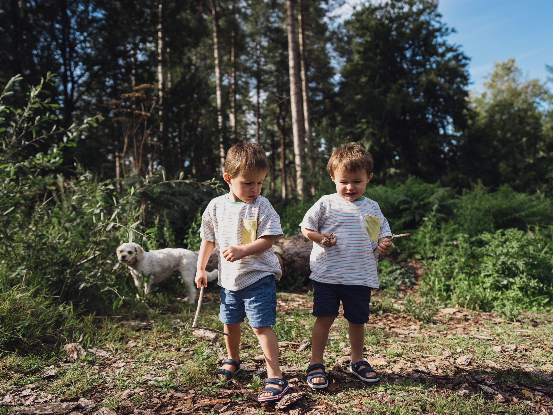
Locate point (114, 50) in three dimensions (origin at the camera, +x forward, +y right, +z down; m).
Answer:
(12.09, -5.63, -5.43)

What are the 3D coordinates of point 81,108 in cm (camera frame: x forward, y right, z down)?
(1312, -732, -371)

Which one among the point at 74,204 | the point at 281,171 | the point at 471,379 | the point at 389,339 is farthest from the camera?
the point at 281,171

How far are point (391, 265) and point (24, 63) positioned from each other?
486 inches

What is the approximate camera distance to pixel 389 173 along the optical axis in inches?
671

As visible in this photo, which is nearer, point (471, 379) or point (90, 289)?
point (471, 379)

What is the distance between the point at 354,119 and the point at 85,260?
16760 millimetres

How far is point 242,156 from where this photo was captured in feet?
7.52

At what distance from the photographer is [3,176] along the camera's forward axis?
12.1ft

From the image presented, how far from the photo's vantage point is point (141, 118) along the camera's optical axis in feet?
23.2

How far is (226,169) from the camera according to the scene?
8.15ft

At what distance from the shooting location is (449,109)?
55.4 feet

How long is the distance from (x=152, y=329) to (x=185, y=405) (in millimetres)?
1540

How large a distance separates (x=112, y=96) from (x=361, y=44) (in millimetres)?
13174

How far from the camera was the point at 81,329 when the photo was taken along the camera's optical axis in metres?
3.32

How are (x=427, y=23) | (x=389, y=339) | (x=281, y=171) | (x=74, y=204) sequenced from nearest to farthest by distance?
(x=389, y=339) < (x=74, y=204) < (x=427, y=23) < (x=281, y=171)

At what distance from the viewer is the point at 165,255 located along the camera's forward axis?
176 inches

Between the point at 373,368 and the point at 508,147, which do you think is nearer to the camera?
the point at 373,368

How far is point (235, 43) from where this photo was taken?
19.9 meters

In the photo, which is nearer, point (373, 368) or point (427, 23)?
point (373, 368)

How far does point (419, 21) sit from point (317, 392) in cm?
1963

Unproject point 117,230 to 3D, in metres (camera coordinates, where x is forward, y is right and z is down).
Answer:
(5.13, -2.33, 0.34)

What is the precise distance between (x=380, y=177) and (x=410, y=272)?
1149 centimetres
